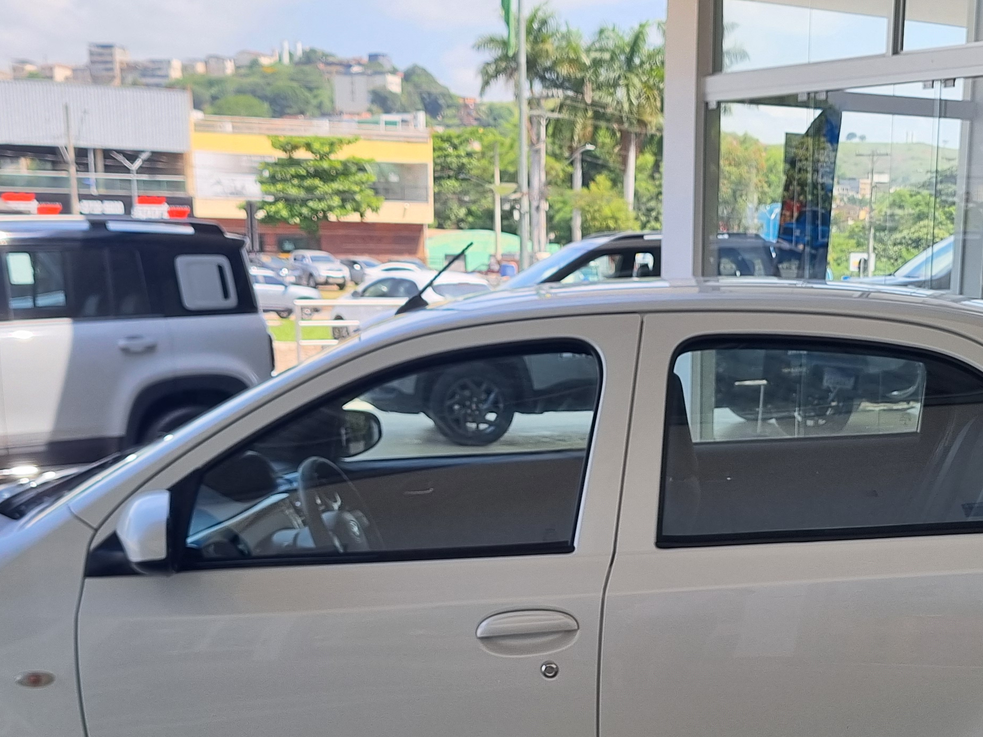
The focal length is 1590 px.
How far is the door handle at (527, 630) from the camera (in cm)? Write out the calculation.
Edge pixels: (476, 636), (578, 625)
Actual size ≈ 20.1 cm
Size in the image = √((578 - 476)² + (636 - 625)²) = 103 px
Distance from the camera = focal length × actual size / size in the image = 1590 × 20.1 / 103 = 310.3 cm
